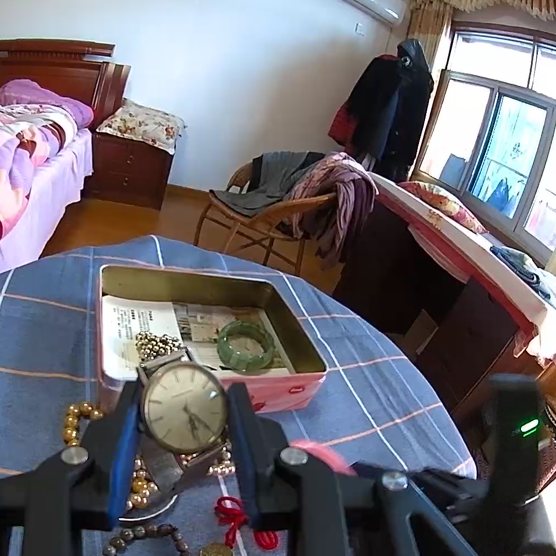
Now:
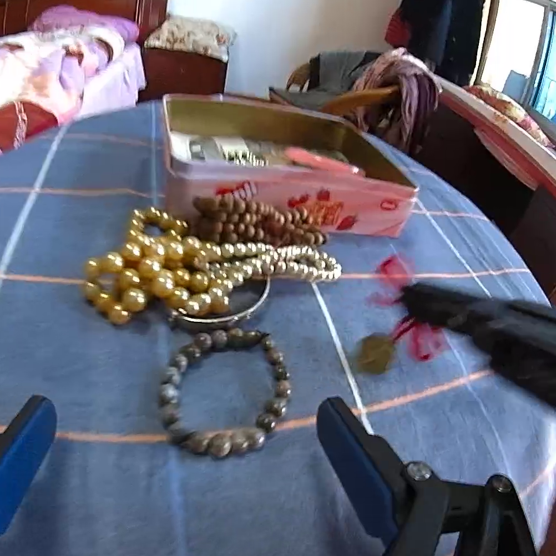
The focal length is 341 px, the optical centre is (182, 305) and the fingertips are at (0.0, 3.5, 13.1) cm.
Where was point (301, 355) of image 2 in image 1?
[203, 538]
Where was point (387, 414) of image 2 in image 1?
out of view
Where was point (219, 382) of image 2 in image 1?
out of view
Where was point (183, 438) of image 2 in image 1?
out of view
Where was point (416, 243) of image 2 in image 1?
[323, 410]
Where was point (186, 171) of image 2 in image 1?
[114, 385]
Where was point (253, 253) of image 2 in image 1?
[167, 465]
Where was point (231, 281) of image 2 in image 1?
[148, 489]
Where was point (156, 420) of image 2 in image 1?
out of view
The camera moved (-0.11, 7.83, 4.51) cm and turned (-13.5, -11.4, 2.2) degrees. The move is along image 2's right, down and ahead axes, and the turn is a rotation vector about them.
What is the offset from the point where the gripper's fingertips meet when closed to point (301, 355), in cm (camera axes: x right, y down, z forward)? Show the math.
Same point in image 1: (203, 538)
Lens distortion: too large to triangulate
Depth by eye ≈ 15.8 cm
Right of the camera ≈ 5.8 cm
Down from the camera ≈ 2.4 cm
Offset = (right, down, depth) - fingertips = (5.8, 2.4, 15.8) - (0.0, 3.5, 13.1) = (5.8, -1.1, 2.7) cm
Between the fingers? no
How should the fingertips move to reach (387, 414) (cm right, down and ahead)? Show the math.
Same point in image 1: out of view, so can't triangulate
Depth by eye ≈ 13.7 cm
Right of the camera ≈ 9.9 cm
Down from the camera ≈ 5.3 cm
Offset = (right, down, depth) - fingertips = (9.9, 5.3, 13.7) - (0.0, 3.5, 13.1) = (9.9, 1.8, 0.6) cm
Between the fingers? no
